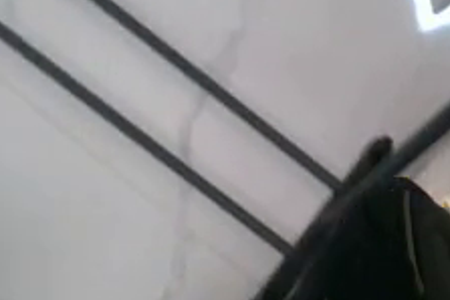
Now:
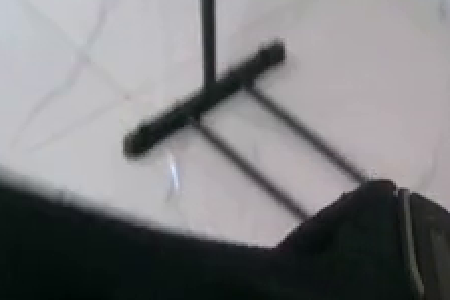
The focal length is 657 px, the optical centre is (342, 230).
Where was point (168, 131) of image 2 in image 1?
out of view
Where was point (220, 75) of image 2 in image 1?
out of view
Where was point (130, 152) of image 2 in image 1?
out of view
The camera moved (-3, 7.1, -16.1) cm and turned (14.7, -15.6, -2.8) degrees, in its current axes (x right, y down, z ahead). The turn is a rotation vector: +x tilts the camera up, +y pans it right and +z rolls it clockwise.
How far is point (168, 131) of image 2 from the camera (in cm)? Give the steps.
Same point in image 1: out of view, so can't triangulate
Estimated depth ≈ 124.1 cm
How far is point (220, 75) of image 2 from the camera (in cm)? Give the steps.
Same point in image 1: out of view, so can't triangulate
Estimated depth ≈ 131.4 cm
